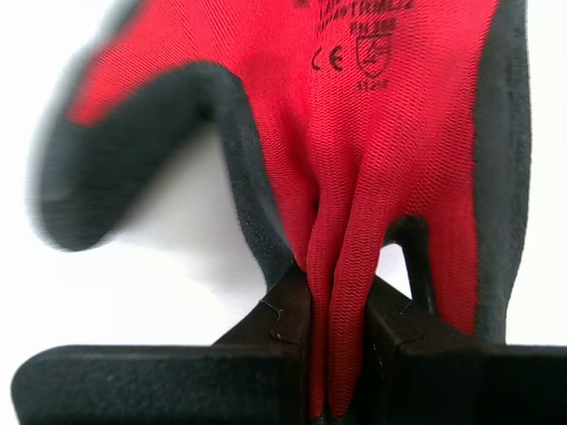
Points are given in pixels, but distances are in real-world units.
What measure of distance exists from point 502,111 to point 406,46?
2.8cm

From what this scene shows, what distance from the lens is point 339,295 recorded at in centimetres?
7.9

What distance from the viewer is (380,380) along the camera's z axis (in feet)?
0.229

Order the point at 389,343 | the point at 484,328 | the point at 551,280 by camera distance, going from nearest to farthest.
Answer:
the point at 389,343 < the point at 484,328 < the point at 551,280

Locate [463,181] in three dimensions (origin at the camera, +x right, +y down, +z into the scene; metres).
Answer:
(0.041, -0.008, 0.083)

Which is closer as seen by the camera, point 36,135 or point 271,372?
point 271,372

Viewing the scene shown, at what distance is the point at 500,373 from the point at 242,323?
0.140ft

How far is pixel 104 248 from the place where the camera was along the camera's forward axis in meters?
0.139

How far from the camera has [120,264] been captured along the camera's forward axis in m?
0.140

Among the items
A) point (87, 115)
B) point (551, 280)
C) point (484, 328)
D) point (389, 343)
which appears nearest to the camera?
point (389, 343)

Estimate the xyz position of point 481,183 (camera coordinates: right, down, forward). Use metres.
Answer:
(0.046, -0.007, 0.083)

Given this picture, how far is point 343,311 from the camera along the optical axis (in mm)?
79

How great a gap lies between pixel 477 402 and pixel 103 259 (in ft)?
0.458

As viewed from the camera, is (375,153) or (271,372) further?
(375,153)

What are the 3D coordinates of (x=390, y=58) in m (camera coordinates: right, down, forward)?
(0.023, -0.036, 0.079)

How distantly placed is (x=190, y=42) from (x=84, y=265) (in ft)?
0.315

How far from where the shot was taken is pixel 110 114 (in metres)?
0.115

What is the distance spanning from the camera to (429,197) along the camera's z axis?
0.084 m

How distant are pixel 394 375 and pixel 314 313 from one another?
2.4 centimetres

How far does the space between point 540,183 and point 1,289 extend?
0.234 meters

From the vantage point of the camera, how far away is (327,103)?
84 mm

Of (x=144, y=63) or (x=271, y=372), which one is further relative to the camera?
(x=144, y=63)

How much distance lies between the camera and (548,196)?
158 mm
